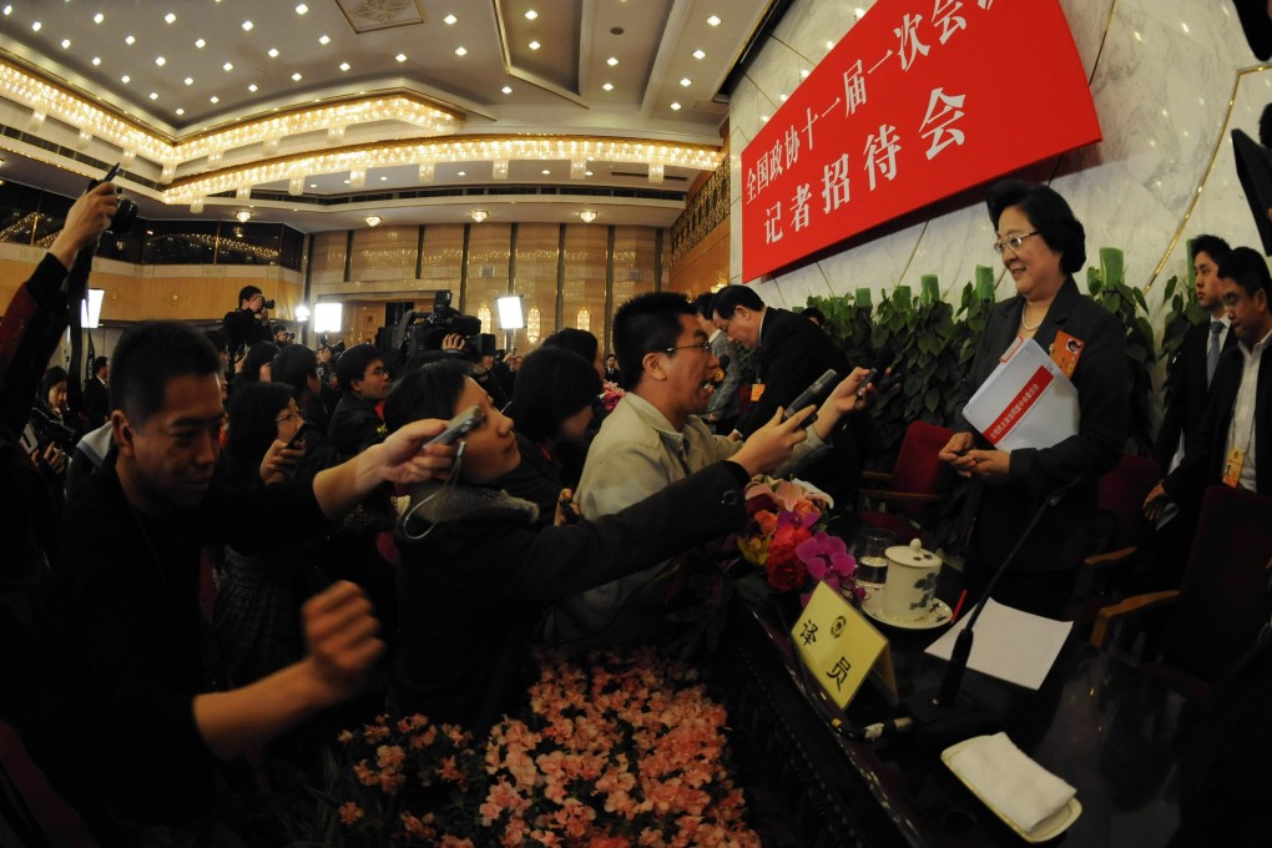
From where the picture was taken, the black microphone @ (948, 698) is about 1.04 meters away.
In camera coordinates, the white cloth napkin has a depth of 0.89 meters.
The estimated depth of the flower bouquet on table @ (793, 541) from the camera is 1.31 meters.
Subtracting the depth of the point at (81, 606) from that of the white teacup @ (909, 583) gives 0.22 meters.
